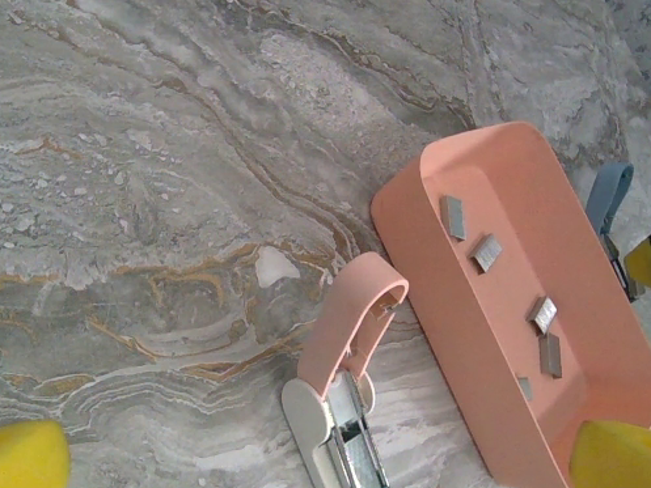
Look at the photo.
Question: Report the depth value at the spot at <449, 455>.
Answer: 24.4 cm

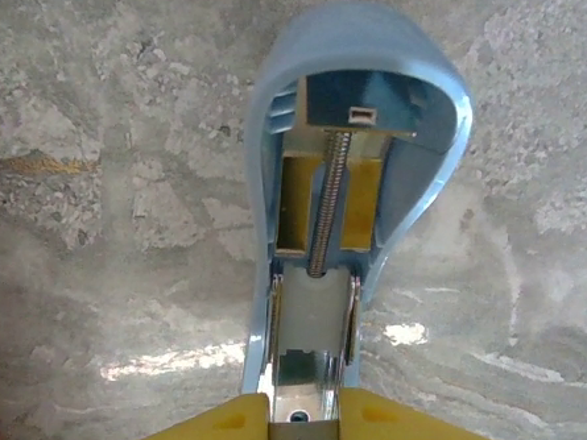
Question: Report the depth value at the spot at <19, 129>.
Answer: 10.5 cm

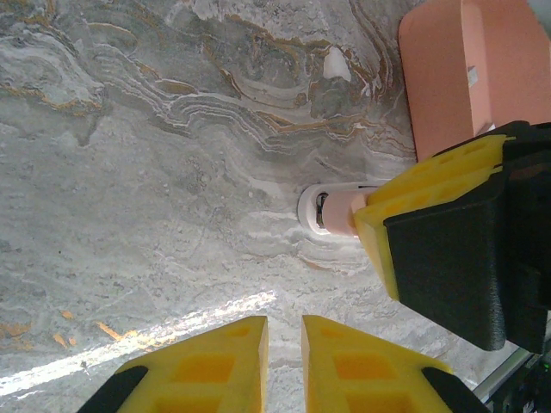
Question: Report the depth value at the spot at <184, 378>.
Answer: 6.3 cm

